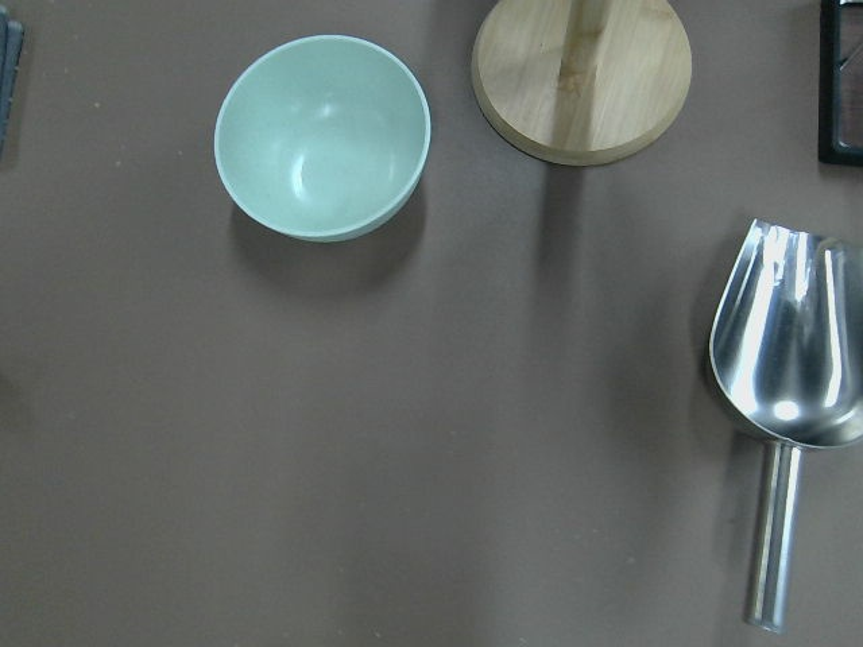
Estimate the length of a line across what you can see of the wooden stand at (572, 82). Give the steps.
Physical size ≈ 14.5 cm
Endpoints: (473, 82), (689, 82)
Apparent size = 689 - 473 = 216 px
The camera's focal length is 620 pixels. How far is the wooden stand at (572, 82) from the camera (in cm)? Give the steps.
Depth = focal length · physical size / apparent size = 620 · 14.5 / 216 = 41.6 cm
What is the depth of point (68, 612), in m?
0.38
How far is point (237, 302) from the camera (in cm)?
42.0
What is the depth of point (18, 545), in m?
0.40
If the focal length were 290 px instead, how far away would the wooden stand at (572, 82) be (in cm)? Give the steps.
Depth = focal length · physical size / apparent size = 290 · 14.5 / 216 = 19.5 cm
